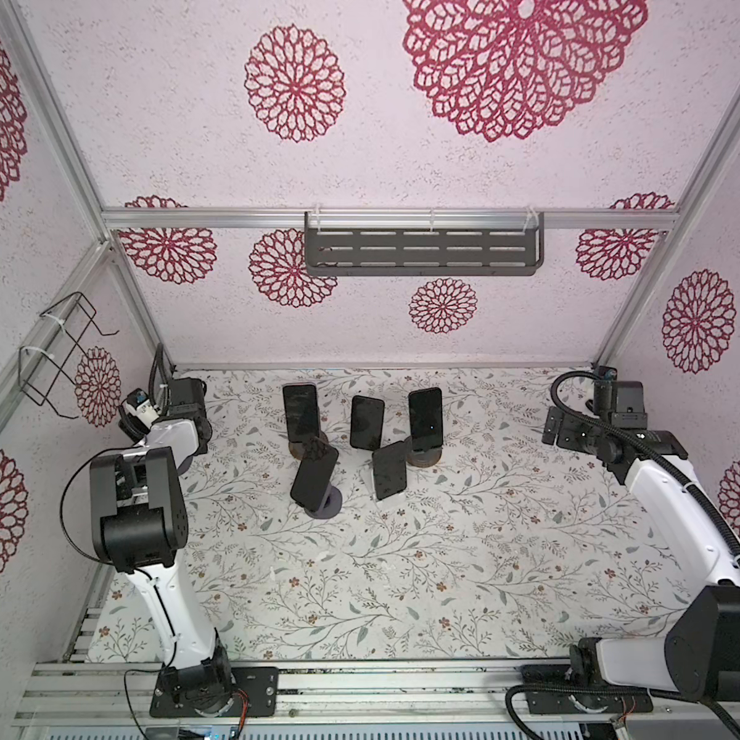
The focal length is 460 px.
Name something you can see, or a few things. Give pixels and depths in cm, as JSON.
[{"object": "grey round stand front", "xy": [332, 502], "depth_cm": 98.4}]
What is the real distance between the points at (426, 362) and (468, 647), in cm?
72.4
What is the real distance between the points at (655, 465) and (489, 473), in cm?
48.9
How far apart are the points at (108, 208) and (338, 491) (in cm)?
75.5
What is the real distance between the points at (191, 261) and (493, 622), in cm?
97.8
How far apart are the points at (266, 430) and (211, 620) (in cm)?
43.4
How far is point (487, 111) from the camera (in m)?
0.81
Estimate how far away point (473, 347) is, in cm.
125.6
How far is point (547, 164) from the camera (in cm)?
88.4
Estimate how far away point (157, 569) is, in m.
0.56
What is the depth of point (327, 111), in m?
0.81
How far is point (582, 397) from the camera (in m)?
1.18
